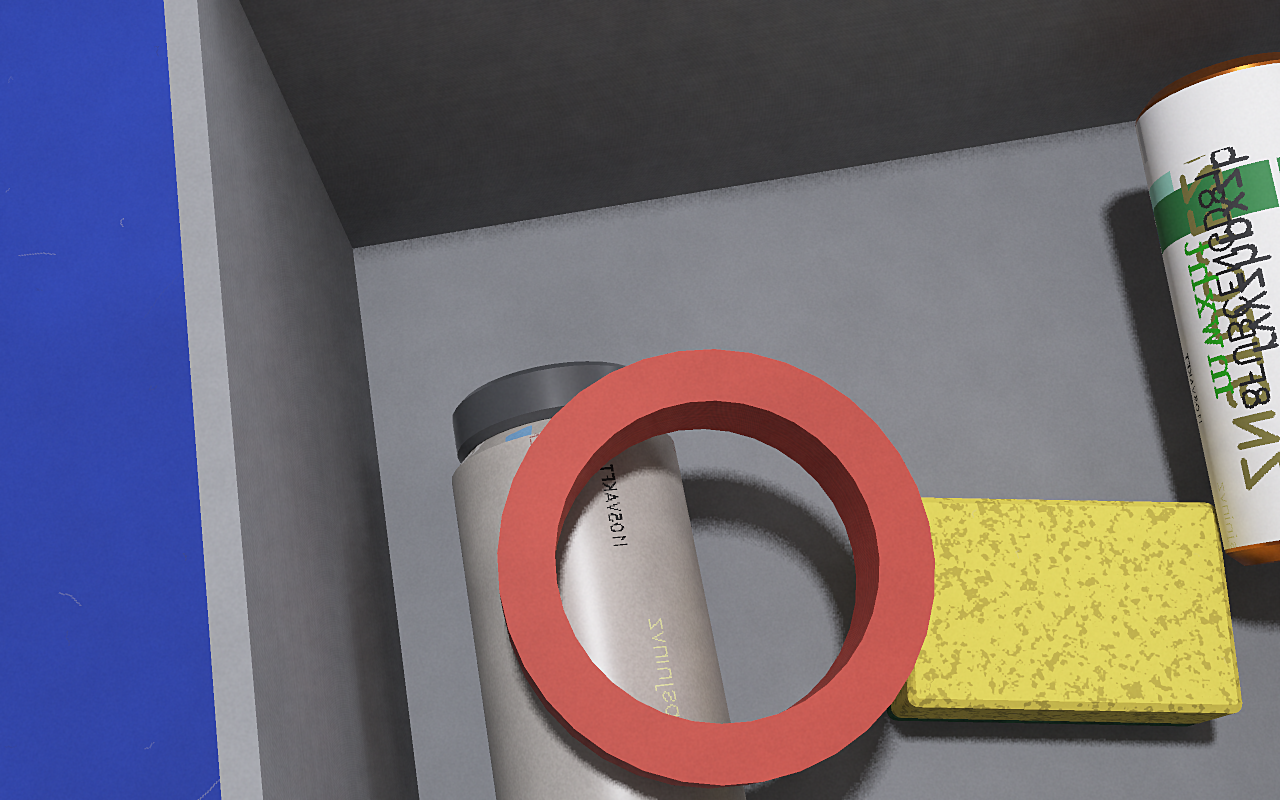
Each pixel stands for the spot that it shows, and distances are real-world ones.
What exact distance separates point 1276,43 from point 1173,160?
0.087 meters

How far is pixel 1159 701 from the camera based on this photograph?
34.8 centimetres

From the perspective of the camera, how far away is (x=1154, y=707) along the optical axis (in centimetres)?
34.9

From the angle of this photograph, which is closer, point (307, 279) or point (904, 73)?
point (307, 279)

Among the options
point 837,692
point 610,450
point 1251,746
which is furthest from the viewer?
point 1251,746

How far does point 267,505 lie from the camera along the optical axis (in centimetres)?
25.1

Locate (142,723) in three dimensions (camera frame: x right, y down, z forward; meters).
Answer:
(-0.144, 0.094, 0.383)

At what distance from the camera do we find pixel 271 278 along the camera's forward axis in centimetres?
29.2

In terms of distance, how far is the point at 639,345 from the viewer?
1.379 ft

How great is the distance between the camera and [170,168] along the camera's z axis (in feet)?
1.462

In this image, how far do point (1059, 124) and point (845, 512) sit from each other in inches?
7.25

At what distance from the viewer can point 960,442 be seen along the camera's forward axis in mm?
409

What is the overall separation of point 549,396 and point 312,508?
0.258ft

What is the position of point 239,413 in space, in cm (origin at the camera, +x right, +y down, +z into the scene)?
(-7.3, 0.2, 24.2)

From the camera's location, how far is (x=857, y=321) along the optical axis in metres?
0.423

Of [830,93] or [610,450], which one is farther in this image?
[830,93]

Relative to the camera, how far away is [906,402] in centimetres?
41.4

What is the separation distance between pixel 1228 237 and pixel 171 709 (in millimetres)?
323

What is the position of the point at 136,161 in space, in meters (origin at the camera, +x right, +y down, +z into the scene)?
(-0.170, -0.080, 0.447)

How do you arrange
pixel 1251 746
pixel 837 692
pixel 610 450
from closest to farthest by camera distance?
pixel 837 692 → pixel 610 450 → pixel 1251 746

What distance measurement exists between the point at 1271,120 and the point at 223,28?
26.5 centimetres

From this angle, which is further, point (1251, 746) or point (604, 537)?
point (1251, 746)

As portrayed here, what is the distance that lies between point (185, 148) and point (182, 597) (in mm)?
185
